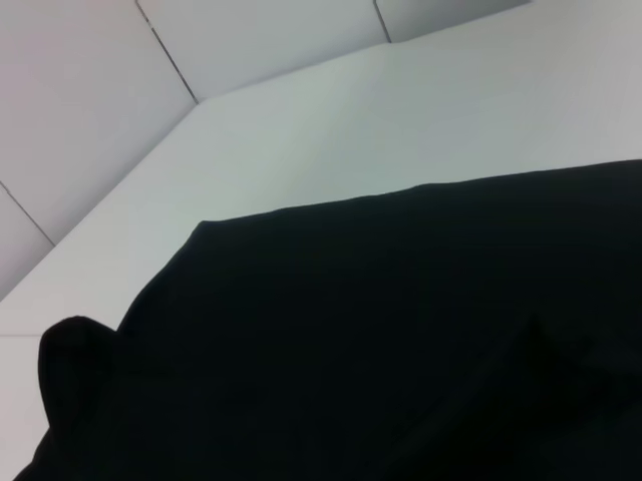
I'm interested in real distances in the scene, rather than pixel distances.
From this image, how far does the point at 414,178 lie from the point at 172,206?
14.52 inches

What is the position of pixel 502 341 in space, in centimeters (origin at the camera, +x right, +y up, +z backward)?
(10.8, -6.2, -37.8)

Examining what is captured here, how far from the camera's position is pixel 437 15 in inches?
34.67

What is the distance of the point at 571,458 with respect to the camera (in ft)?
0.99

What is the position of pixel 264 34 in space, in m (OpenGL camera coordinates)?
(-0.103, 0.341, -1.002)

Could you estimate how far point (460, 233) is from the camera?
479 millimetres

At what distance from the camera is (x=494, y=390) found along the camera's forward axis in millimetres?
352

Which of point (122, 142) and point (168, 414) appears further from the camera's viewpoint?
point (122, 142)

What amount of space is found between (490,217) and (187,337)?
27.8 cm

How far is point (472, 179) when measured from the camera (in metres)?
0.54

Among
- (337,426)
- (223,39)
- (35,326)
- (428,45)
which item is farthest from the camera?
(223,39)

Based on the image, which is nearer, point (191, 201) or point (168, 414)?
point (168, 414)

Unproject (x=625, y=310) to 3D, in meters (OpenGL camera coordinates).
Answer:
(0.173, -0.040, -0.356)

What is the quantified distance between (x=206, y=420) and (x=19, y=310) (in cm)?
44.1

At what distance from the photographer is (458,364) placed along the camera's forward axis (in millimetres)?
379

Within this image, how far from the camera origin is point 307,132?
0.80 metres

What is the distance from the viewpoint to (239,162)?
0.83 meters

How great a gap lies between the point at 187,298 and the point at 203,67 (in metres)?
0.62

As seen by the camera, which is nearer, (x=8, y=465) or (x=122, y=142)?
(x=8, y=465)

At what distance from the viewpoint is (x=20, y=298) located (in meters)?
0.80

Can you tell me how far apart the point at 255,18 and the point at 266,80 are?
0.12 m

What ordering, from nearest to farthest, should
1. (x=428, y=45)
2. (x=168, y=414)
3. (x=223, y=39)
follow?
(x=168, y=414) < (x=428, y=45) < (x=223, y=39)

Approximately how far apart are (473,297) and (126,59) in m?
0.83
